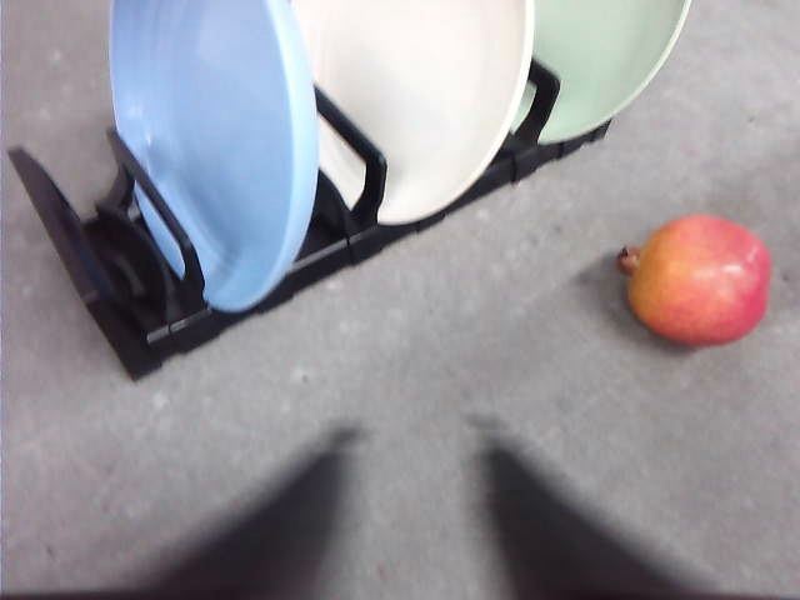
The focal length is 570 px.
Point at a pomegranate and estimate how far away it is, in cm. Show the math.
Pixel: (698, 284)
Opposite edges: (681, 217), (719, 343)
Size in the image = sqrt((719 - 681)^2 + (343 - 217)^2) = 132 px
Real size ≈ 7.9 cm
Distance = focal length * real size / size in the image = 570 * 7.9 / 132 = 34.1 cm
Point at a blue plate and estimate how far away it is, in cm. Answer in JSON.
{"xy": [215, 106], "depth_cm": 32.5}
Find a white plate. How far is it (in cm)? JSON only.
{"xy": [429, 74], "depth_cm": 36.6}
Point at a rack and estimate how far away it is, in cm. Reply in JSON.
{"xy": [154, 315], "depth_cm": 32.5}
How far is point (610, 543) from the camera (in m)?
0.078
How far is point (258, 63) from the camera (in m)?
0.280
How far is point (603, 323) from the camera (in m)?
0.377
